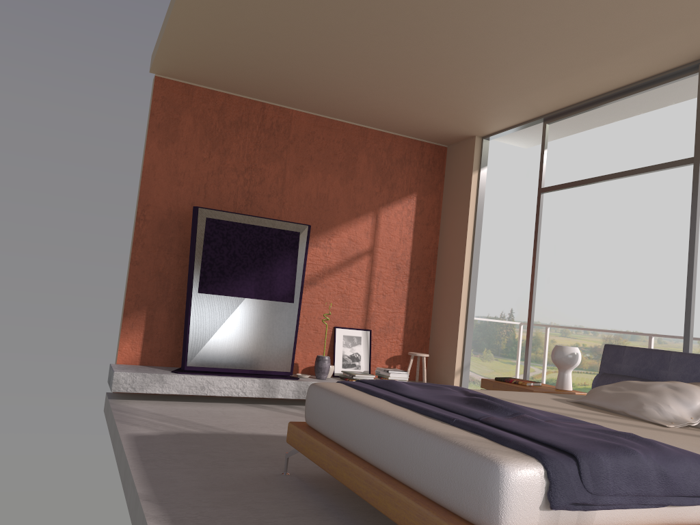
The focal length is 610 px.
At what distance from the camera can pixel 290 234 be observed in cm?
619

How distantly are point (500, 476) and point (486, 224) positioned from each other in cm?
2222

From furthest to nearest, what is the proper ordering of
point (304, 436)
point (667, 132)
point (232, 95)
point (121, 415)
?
1. point (667, 132)
2. point (232, 95)
3. point (121, 415)
4. point (304, 436)

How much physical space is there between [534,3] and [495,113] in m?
2.18

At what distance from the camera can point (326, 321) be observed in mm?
6748

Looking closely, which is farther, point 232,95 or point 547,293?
point 547,293

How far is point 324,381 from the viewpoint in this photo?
6197 millimetres

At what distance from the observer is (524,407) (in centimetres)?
317

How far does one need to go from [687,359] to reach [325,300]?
3.75m

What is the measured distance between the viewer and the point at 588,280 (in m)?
22.4

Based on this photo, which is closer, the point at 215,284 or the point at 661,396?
the point at 661,396

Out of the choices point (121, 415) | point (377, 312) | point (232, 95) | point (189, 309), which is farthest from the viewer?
point (377, 312)

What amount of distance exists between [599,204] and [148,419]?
2116 cm

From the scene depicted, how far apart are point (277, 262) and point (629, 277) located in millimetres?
19332

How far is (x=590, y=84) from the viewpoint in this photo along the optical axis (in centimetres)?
523

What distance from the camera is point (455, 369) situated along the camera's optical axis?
6749mm

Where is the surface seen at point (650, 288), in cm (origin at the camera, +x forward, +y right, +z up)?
(2184, 1082, -95)

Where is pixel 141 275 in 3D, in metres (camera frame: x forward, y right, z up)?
(5.95, -2.04, -0.13)

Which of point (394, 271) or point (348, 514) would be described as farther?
point (394, 271)

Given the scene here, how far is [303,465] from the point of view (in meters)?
3.83

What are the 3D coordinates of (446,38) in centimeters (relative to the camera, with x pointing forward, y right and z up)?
(466, 74, 172)

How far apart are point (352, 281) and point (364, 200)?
3.09 ft

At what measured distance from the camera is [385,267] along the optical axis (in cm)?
708
